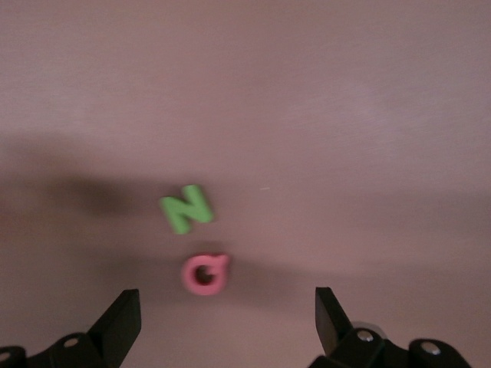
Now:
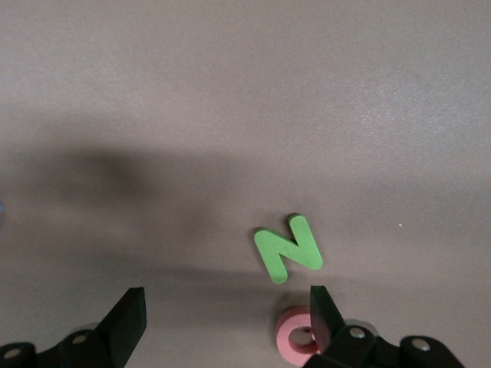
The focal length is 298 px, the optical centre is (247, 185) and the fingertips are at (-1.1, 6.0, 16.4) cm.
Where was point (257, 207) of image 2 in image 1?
[163, 181]
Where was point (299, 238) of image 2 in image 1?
[192, 199]
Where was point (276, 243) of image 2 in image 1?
[177, 205]
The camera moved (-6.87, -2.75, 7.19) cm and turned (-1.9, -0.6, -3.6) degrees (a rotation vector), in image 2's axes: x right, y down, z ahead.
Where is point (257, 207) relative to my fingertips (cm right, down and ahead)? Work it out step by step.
Same point in image 1: (163, 181)
Lens distortion: small
With the camera's turn undone = (163, 181) rotated by (1.9, 0.6, 3.6) degrees = (167, 166)
Parallax in x = 167 - 257 = -90 px
Pixels from centre = 167 - 247 = -80 px
Depth = (focal length · move right - pixels from centre · move ahead) / parallax = (298 · (-6.87) - (-80) · 7.19) / (-90) = (-2047.26 - (-575.2)) / (-90) = -1472.06 / (-90) = 16.4 cm
Right of the camera = (x - centre x) · depth / focal length = (257 - 247) · 16.4 / 298 = 0.6 cm
Down from the camera = (y - centre y) · depth / focal length = (207 - 185) · 16.4 / 298 = 1.2 cm
Offset = (right, down, depth) - fingertips = (0.6, 1.2, 16.4) - (-1.1, 6.0, 16.4) = (1.7, -4.8, 0.0) cm
Between the fingers? no
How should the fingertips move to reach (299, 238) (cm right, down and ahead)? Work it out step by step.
Same point in image 1: (192, 199)
Lens distortion: small
With the camera's turn undone = (192, 199) rotated by (1.9, 0.6, 3.6) degrees = (195, 186)
Parallax in x = 195 - 299 = -104 px
Pixels from centre = 195 - 247 = -52 px
Depth = (focal length · move right - pixels from centre · move ahead) / parallax = (298 · (-6.87) - (-52) · 7.19) / (-104) = (-2047.26 - (-373.88)) / (-104) = -1673.38 / (-104) = 16.1 cm
Right of the camera = (x - centre x) · depth / focal length = (299 - 247) · 16.1 / 298 = 2.8 cm
Down from the camera = (y - centre y) · depth / focal length = (238 - 185) · 16.1 / 298 = 2.9 cm
Offset = (right, down, depth) - fingertips = (2.8, 2.9, 16.1) - (-1.1, 6.0, 16.4) = (3.9, -3.1, -0.3) cm
Between the fingers? no
